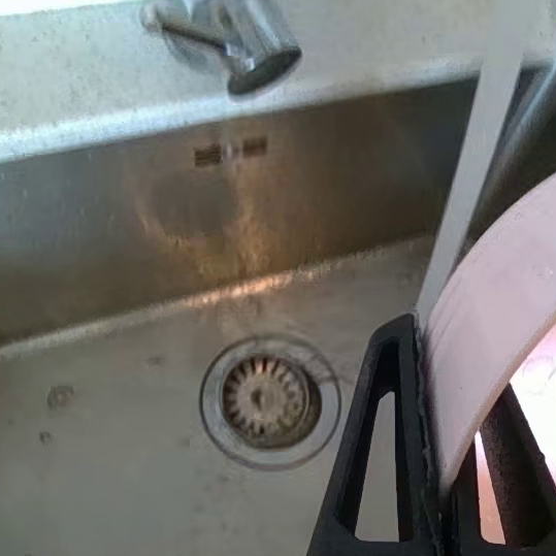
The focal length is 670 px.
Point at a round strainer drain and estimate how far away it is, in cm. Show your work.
Position in the image: (269, 395)
Endpoints: (270, 336), (270, 468)
Apparent size = 468 - 336 = 132 px
Actual size: about 11.9 cm
Distance = focal length * actual size / apparent size = 670 * 11.9 / 132 = 60.4 cm
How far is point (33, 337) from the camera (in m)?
0.56
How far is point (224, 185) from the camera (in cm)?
48.5
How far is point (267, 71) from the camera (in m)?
0.37
